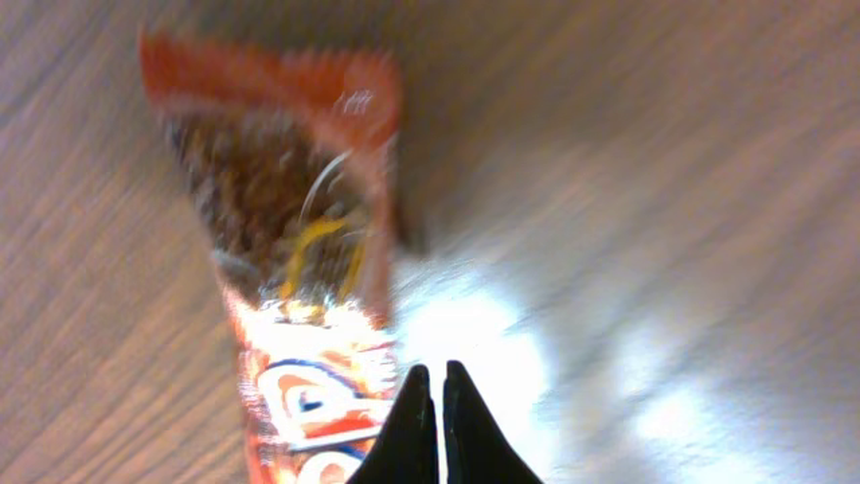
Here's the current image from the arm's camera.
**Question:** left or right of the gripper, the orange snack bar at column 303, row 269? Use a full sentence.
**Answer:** For alignment with the orange snack bar at column 303, row 269, the direction of travel is left.

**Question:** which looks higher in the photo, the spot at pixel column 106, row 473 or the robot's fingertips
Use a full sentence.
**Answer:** In the photo, the robot's fingertips appear higher than the spot at pixel column 106, row 473.

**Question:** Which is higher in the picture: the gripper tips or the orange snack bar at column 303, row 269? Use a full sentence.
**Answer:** In the picture, the orange snack bar at column 303, row 269 appears higher than the gripper tips.

